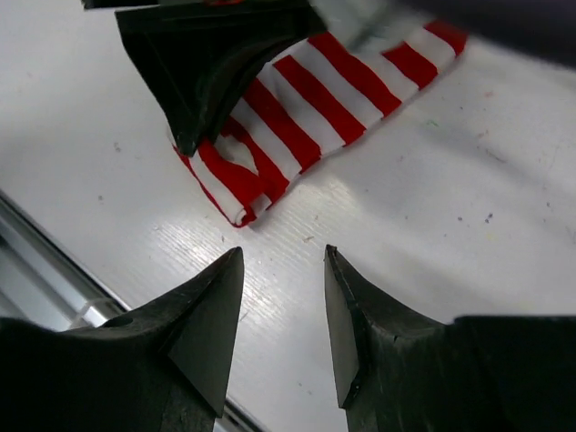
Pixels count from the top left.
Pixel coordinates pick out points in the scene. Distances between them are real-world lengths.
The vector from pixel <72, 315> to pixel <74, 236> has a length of 5.7 cm.
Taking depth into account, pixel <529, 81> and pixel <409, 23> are 15.3 cm apart.
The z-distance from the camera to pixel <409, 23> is 11.2 cm.
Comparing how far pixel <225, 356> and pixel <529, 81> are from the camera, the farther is pixel <529, 81>.
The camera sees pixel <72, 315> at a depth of 25.4 cm.
